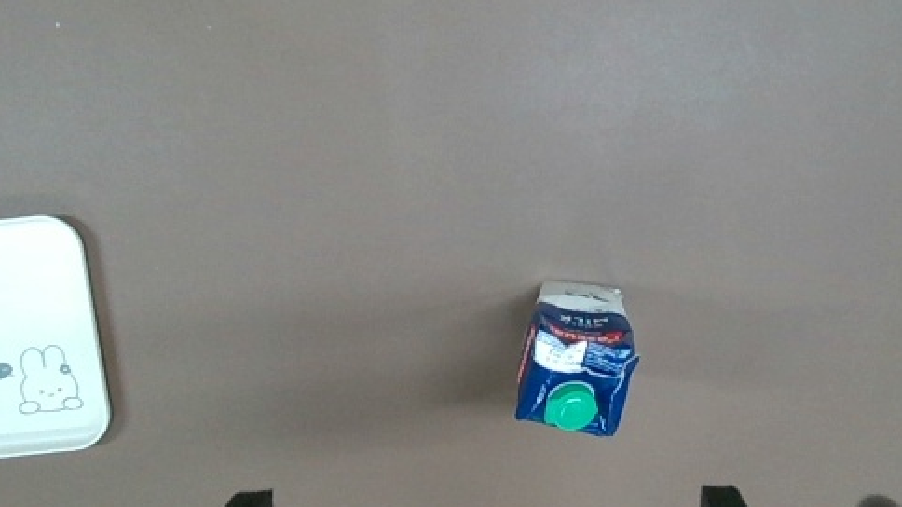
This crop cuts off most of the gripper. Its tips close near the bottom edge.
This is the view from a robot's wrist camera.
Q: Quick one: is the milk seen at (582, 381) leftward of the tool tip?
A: no
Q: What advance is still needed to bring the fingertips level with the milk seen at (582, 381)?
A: 0.292 meters
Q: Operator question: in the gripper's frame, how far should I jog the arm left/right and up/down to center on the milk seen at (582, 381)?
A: 0.043 meters to the right, 0.066 meters down
